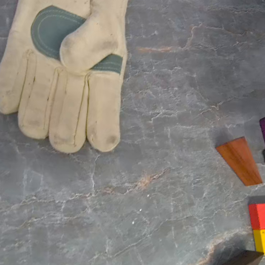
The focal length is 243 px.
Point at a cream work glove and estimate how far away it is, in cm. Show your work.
Location: (65, 51)
Endpoints: (9, 33), (125, 66)
Size in the image = √((125 − 9)² + (66 − 33)²) = 121 px
True size ≈ 13.5 cm
Depth = focal length × true size / size in the image = 243 × 13.5 / 121 = 27.1 cm
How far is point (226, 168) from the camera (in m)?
0.33
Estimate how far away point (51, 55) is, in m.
0.28
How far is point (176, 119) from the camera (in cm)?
32.2
